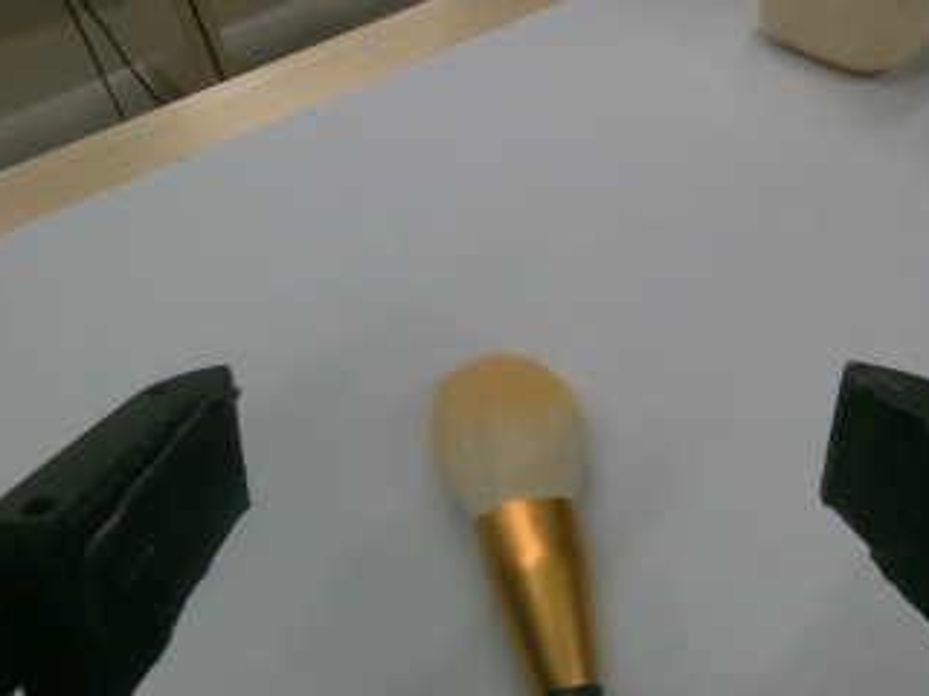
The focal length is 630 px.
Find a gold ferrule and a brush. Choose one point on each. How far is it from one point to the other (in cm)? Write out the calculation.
Gold ferrule: pixel (529, 532), depth ≈ 16.3 cm
Brush: pixel (506, 436), depth ≈ 17.5 cm
Gap in the image plane ≈ 2.4 cm
Depth gap = 17.5 − 16.3 = 1.2 cm
Total distance = √(gap in the image plane² + depth gap²) = √(2.4² + 1.2²) = 2.7 cm
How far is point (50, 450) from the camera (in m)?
0.216
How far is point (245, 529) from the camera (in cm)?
19.4
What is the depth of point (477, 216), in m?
0.274
